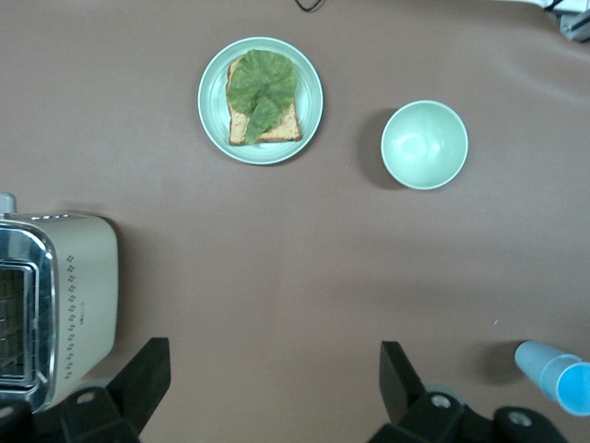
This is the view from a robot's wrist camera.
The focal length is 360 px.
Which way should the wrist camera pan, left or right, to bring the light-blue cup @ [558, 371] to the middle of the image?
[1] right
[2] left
1
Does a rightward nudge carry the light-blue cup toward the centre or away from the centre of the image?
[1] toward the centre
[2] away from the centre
2
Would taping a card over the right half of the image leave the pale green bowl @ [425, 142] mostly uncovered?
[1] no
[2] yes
1
